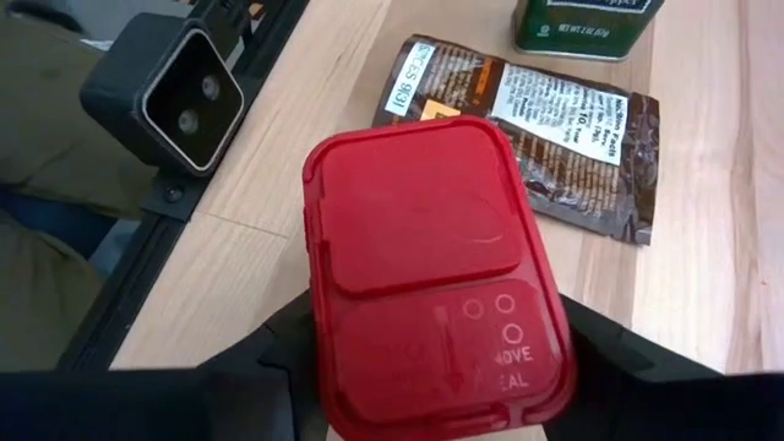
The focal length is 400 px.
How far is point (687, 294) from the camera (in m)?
0.15
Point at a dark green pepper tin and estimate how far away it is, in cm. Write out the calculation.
Location: (572, 28)
Edges: (513, 30), (643, 30)
Apparent span = 643 - 513 = 130 px
Real span ≈ 5.9 cm
Depth = focal length · real span / apparent span = 400 · 5.9 / 130 = 18.2 cm
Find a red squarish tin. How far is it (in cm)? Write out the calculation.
Location: (447, 365)
Edges: (314, 298), (547, 263)
Apparent span = √((547 - 314)² + (298 - 263)²) = 236 px
Real span ≈ 4.5 cm
Depth = focal length · real span / apparent span = 400 · 4.5 / 236 = 7.6 cm
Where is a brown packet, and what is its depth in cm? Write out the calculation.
Location: (578, 124)
Edges: (383, 93), (657, 175)
Apparent span = √((657 - 383)² + (175 - 93)²) = 286 px
Real span ≈ 12.5 cm
Depth = focal length · real span / apparent span = 400 · 12.5 / 286 = 17.5 cm
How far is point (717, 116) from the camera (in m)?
0.19
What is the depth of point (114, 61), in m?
0.14
